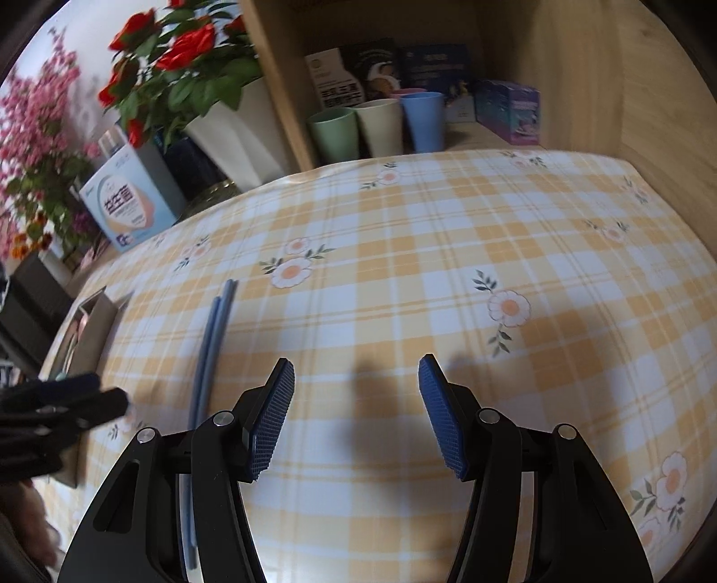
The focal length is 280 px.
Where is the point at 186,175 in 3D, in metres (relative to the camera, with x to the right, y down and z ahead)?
(-0.423, -0.308, 0.557)

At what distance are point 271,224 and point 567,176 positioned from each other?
1.271ft

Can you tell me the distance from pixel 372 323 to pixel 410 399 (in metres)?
0.060

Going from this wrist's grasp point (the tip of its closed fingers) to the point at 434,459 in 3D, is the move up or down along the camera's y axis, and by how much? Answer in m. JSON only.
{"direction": "down", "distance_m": 0.044}

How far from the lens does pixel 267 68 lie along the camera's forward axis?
9.56 inches

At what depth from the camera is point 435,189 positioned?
283 mm

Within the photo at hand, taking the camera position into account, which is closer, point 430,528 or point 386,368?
point 430,528

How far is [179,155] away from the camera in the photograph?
514mm

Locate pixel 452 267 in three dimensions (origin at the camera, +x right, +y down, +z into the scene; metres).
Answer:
(0.075, -0.023, 0.199)

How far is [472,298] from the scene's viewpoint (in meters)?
0.177

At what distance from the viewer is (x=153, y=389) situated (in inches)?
7.42

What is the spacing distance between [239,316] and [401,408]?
0.500ft

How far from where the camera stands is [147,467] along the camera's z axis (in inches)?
1.88

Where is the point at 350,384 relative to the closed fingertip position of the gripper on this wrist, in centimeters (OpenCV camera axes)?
(-0.3, 1.4, 2.9)

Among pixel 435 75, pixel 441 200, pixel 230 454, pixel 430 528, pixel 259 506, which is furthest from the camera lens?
pixel 435 75

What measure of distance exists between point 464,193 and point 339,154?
0.681 ft

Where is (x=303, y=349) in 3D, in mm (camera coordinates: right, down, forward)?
(-34, 35, 183)

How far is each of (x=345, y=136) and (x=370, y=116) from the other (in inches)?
1.93

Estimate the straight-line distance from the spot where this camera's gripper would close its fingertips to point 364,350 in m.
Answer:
0.042

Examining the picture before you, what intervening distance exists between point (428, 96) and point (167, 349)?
1.682 ft

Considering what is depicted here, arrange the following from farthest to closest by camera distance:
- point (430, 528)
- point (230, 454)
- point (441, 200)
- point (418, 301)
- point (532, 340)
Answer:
point (441, 200) > point (418, 301) > point (532, 340) > point (430, 528) > point (230, 454)

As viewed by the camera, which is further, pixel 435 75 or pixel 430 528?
pixel 435 75

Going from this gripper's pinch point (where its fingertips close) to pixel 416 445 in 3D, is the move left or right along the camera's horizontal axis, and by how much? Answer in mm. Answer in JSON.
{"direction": "right", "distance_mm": 31}

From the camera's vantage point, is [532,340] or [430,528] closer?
[430,528]

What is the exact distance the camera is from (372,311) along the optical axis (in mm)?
191

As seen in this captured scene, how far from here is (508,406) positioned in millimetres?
124

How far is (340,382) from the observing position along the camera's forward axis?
0.527ft
